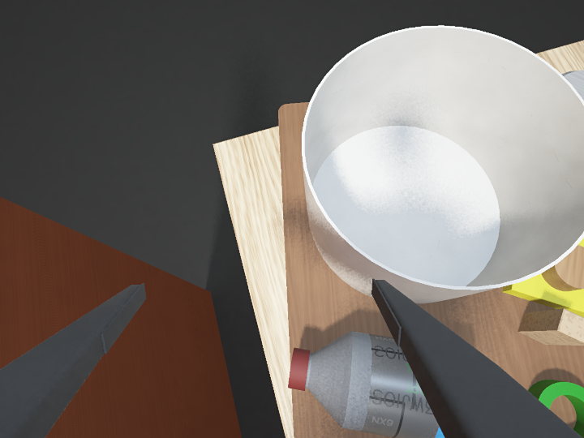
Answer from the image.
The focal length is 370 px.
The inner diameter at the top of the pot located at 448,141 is 7.4 inches.
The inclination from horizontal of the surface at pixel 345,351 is 52°.
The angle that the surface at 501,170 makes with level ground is 88°.
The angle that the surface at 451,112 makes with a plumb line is 1°.
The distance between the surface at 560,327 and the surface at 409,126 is 8.8 inches.
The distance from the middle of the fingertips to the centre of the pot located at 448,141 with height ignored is 5.9 inches.
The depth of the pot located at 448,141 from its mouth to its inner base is 4.9 inches.
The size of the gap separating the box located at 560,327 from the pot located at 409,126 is 1.8 inches.
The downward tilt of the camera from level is 72°.
